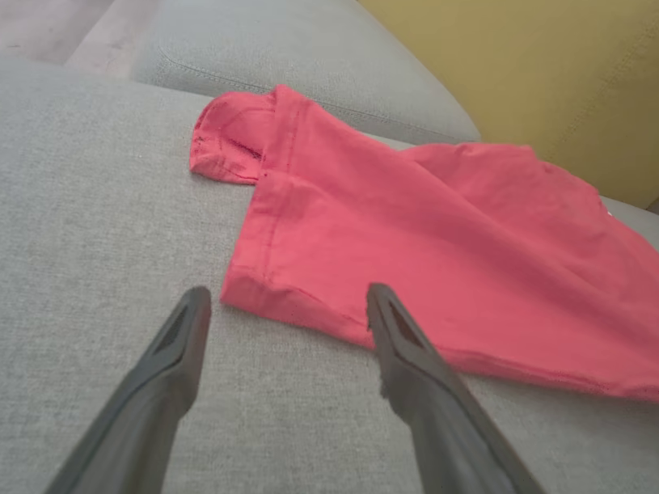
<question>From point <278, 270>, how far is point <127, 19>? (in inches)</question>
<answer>Looks like 67.5 inches.</answer>
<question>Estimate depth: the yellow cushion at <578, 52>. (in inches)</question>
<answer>Roughly 24.1 inches.</answer>
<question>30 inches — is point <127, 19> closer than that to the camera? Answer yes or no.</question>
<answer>no</answer>
